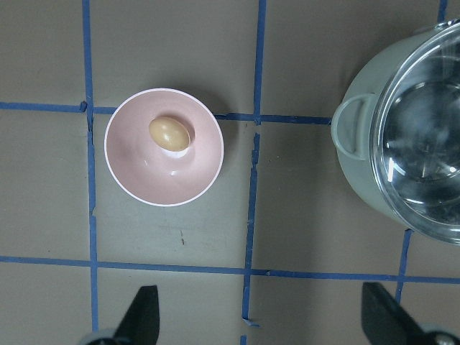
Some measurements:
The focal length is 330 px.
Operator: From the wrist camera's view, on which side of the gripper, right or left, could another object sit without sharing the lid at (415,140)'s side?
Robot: left
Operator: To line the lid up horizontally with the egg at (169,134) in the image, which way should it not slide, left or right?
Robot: right
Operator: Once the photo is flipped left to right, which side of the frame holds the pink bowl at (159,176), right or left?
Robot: right
